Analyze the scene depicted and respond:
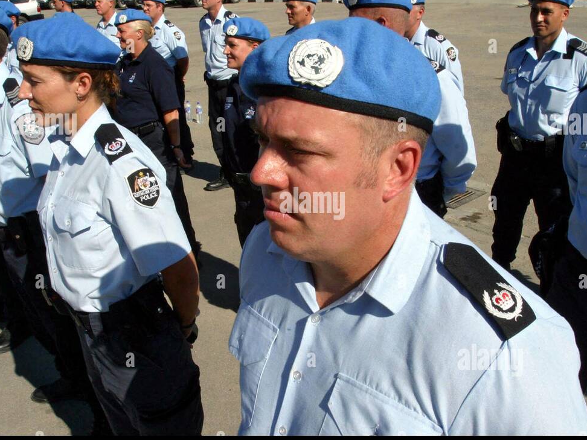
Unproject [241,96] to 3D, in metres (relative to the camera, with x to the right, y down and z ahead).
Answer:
(-0.37, -0.88, 3.73)

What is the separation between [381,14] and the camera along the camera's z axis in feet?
11.5

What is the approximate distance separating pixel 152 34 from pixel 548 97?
12.1 feet

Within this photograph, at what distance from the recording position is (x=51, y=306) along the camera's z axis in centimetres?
313

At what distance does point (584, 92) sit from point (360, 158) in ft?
6.44

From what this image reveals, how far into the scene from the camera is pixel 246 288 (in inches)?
62.2

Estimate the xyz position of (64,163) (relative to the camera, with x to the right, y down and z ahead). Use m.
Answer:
(-1.03, -0.26, 2.40)

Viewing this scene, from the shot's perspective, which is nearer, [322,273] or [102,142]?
[322,273]

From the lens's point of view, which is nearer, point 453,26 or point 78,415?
point 78,415

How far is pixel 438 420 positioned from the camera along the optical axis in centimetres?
105

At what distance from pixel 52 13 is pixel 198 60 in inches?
708

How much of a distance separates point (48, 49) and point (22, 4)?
26615mm

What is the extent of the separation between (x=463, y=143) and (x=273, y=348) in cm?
219

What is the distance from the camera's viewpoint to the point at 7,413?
134 inches

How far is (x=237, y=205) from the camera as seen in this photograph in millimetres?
3889

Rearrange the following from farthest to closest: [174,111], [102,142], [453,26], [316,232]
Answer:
[453,26] → [174,111] → [102,142] → [316,232]

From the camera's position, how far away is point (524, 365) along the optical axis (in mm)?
1005

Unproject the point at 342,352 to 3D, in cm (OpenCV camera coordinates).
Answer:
(12, 31, 121)

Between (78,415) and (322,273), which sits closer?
(322,273)

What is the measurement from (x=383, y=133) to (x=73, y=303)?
5.65ft

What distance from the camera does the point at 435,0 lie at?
76.7 feet

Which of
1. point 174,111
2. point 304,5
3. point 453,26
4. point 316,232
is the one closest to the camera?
point 316,232

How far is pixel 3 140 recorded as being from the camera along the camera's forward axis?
298cm
